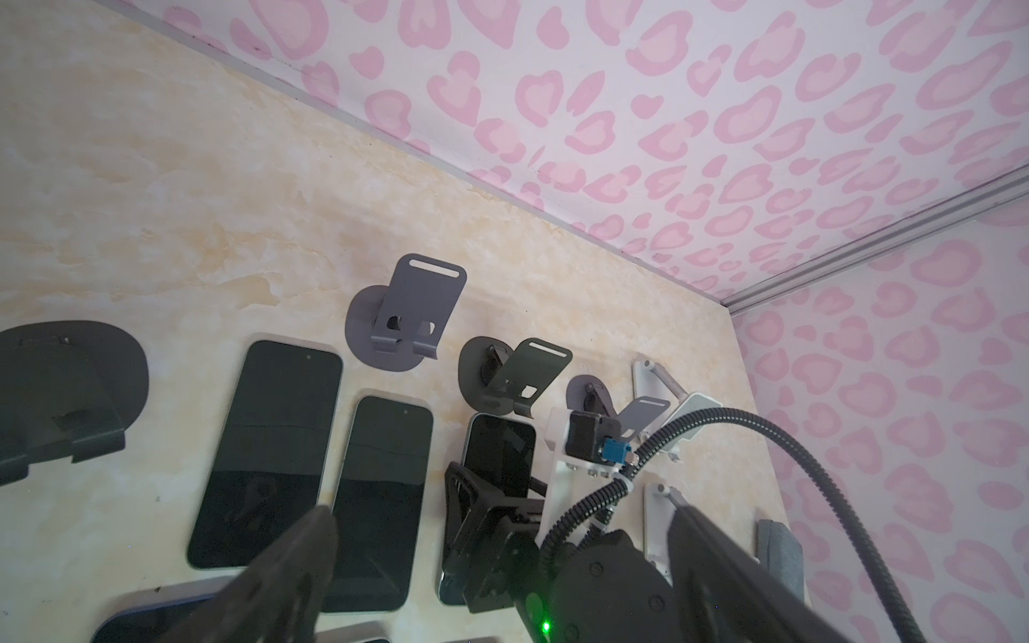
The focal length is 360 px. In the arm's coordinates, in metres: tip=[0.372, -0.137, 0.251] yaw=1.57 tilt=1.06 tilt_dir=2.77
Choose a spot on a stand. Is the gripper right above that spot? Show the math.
Stand: at (534, 371)
Spot straight below the gripper: (325, 526)
Error right in the image ≈ 0.144 m
Error up in the image ≈ 0.119 m
Image right, in the arm's axes = (cos(yaw), sin(yaw)) = (cos(1.57), sin(1.57)) = (0.001, 1.000)
Image up, in the arm's axes = (-sin(yaw), cos(yaw)) = (-1.000, 0.001)
Move = error right * image right + error up * image up = 0.144 * (0.001, 1.000) + 0.119 * (-1.000, 0.001) = (-0.119, 0.144) m
New position = tip + move = (0.372, -0.137) + (-0.119, 0.144) = (0.253, 0.007) m
Length of the move = sqrt((-0.119)^2 + 0.144^2) = 0.187 m
Lined up (within 0.02 m)? 0.187 >= 0.02, so no
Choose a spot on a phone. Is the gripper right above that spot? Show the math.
Phone: at (499, 462)
Spot straight below the gripper: (325, 526)
Error right in the image ≈ 0.145 m
Error up in the image ≈ 0.051 m
Image right, in the arm's axes = (cos(yaw), sin(yaw)) = (cos(1.57), sin(1.57)) = (0.001, 1.000)
Image up, in the arm's axes = (-sin(yaw), cos(yaw)) = (-1.000, 0.001)
Move = error right * image right + error up * image up = 0.145 * (0.001, 1.000) + 0.051 * (-1.000, 0.001) = (-0.051, 0.145) m
New position = tip + move = (0.372, -0.137) + (-0.051, 0.145) = (0.321, 0.008) m
Length of the move = sqrt((-0.051)^2 + 0.145^2) = 0.154 m
Lined up (within 0.02 m)? 0.154 >= 0.02, so no
